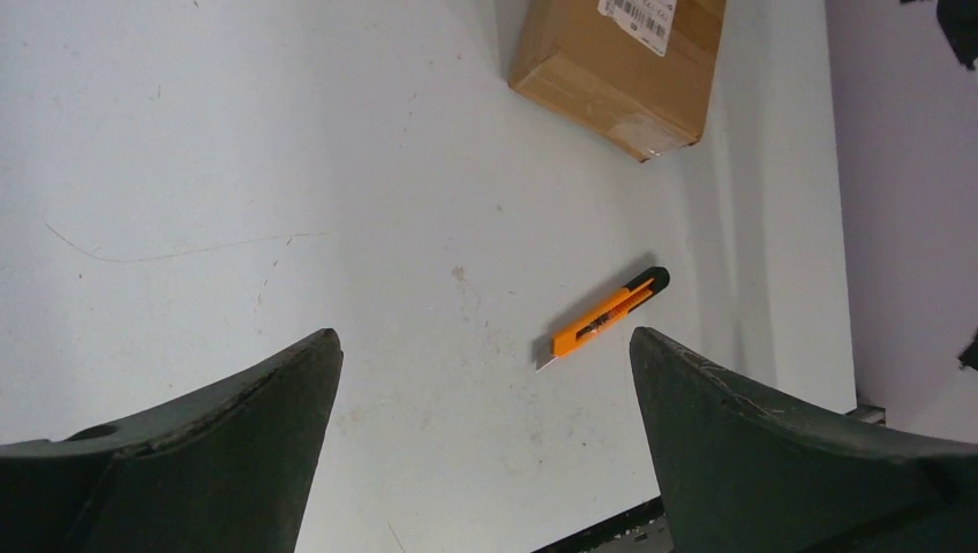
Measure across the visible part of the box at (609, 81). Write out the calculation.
Real span ≈ 18.7 cm
Edge pixels: (509, 81), (712, 81)
Span in the image = 712 - 509 = 203 px
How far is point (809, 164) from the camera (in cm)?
67.2
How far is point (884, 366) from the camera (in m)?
0.736
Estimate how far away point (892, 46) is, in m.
0.674
